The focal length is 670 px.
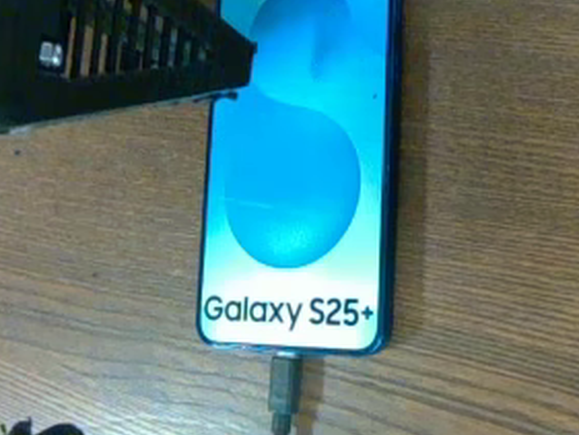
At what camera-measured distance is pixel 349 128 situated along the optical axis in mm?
223

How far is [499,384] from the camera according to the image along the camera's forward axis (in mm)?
194

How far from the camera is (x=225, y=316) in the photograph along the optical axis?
0.243 m

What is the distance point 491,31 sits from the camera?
210 millimetres

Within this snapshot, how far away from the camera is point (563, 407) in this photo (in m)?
0.182

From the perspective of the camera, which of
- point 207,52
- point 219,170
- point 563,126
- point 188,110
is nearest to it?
point 563,126

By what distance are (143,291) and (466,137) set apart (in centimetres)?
14.2

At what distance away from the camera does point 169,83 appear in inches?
8.18

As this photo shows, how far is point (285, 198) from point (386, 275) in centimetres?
4.6

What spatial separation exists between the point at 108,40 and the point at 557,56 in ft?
0.434

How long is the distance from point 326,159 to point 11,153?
172 mm

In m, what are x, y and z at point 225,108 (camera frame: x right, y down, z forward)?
(-0.022, -0.040, 0.255)

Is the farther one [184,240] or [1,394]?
[1,394]

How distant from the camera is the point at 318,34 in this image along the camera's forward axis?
0.235m

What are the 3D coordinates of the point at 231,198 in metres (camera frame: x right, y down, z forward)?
(-0.019, -0.007, 0.248)

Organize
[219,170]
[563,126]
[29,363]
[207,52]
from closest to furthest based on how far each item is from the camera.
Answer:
1. [563,126]
2. [207,52]
3. [219,170]
4. [29,363]

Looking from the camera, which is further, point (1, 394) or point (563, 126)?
point (1, 394)

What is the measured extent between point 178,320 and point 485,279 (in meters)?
0.121

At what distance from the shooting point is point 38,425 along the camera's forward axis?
0.298 m

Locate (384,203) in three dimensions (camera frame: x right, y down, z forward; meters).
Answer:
(0.031, -0.005, 0.214)

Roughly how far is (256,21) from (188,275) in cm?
9.8

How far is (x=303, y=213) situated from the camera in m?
0.228
